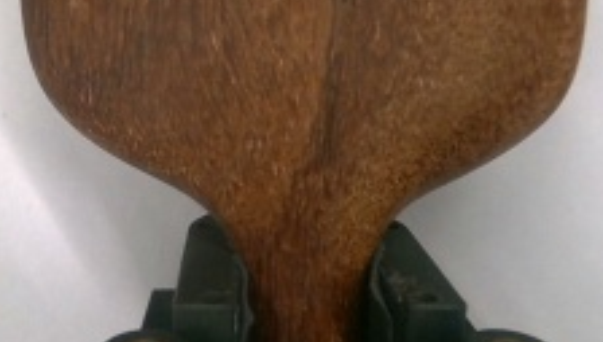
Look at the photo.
Work out whether the spot at pixel (x=262, y=289) or the spot at pixel (x=103, y=327) is the more distant one. The spot at pixel (x=103, y=327)
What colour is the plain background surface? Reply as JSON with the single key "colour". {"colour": "light grey"}
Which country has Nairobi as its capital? Kenya
What's the z-distance of the spot located at (x=308, y=44) from the camera? 80 mm
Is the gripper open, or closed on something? Closed on something
how much further back is the spot at pixel (x=596, y=149) compared to the spot at pixel (x=195, y=257) 44 mm
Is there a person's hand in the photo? No, none visible
